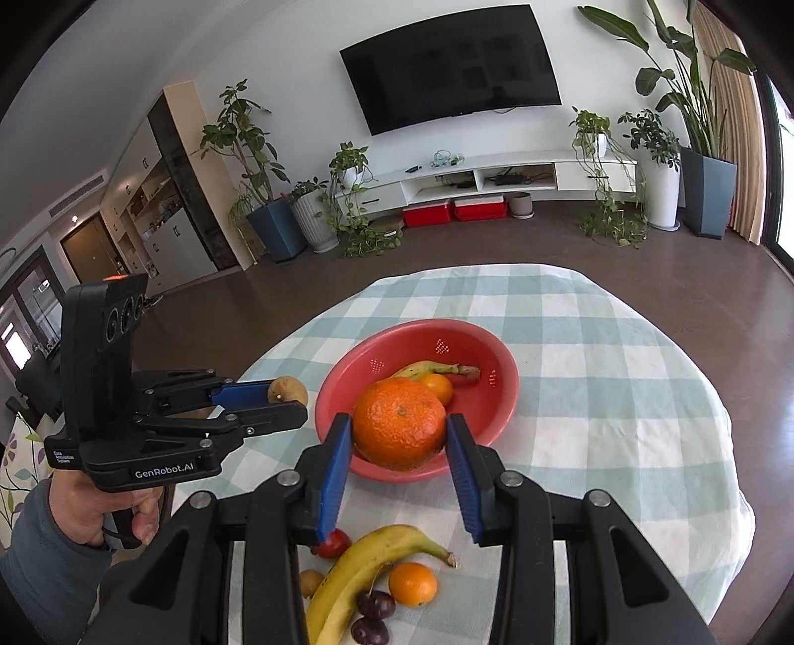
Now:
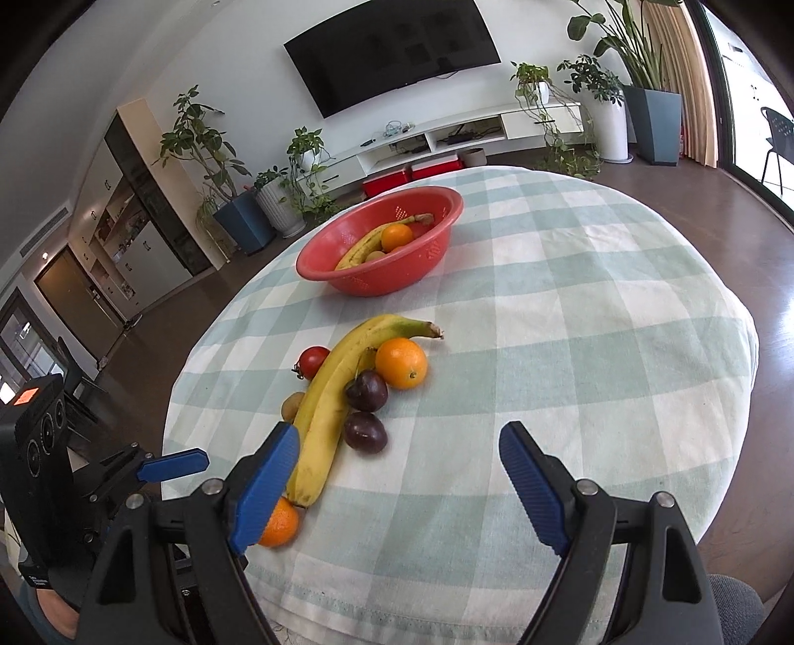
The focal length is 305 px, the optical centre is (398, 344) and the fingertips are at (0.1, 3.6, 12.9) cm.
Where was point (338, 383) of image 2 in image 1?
[352, 590]
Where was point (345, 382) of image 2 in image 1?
[358, 590]
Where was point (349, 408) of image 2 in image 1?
[358, 612]
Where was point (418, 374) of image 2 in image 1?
[427, 601]
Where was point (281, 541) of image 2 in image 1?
out of view
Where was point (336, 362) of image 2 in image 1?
[352, 572]
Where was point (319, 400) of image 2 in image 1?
[333, 606]
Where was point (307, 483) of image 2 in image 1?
out of view
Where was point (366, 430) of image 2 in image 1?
[371, 636]
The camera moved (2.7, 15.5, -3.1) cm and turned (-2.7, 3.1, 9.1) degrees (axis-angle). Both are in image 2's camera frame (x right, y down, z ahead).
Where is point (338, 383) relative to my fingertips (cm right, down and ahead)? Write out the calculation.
Same point in image 1: (352, 590)
Lens distortion: too large to triangulate
Depth ≈ 21.1 cm
Right of the camera = (x - centre x) × depth / focal length = (338 - 398) × 21.1 / 305 = -4.2 cm
Down from the camera = (y - centre y) × depth / focal length = (383 - 344) × 21.1 / 305 = 2.7 cm
From the fingertips = (right, down, depth) - fingertips = (-4.2, 2.7, 21.1) - (0.1, 3.6, 12.9) = (-4.3, -0.9, 8.2) cm
Between the fingers? no
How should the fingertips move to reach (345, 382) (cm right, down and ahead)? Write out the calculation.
Same point in image 1: (358, 590)
Lens distortion: too large to triangulate
Depth ≈ 21.4 cm
Right of the camera = (x - centre x) × depth / focal length = (345 - 398) × 21.4 / 305 = -3.7 cm
Down from the camera = (y - centre y) × depth / focal length = (382 - 344) × 21.4 / 305 = 2.7 cm
From the fingertips = (right, down, depth) - fingertips = (-3.7, 2.7, 21.4) - (0.1, 3.6, 12.9) = (-3.8, -0.9, 8.5) cm
Between the fingers? no
